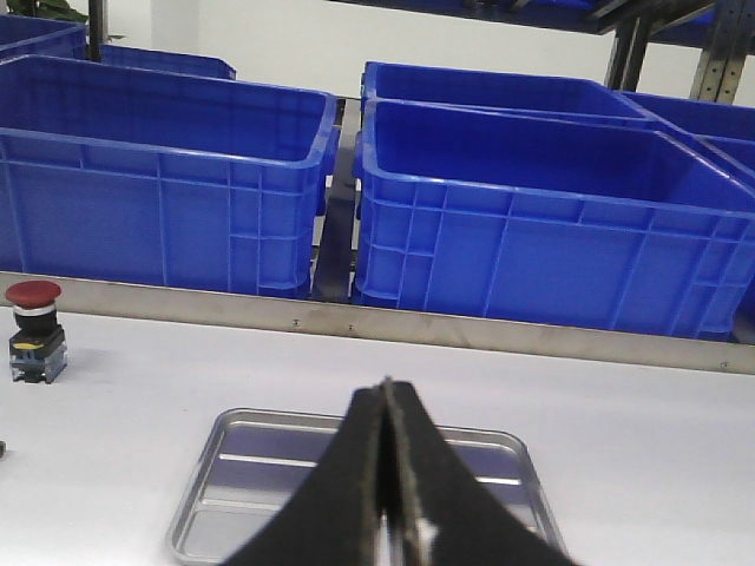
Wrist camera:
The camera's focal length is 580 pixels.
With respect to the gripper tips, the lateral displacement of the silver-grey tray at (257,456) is 9 cm left.
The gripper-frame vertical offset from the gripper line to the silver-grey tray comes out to 20 cm down.
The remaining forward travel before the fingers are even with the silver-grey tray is 24 cm.
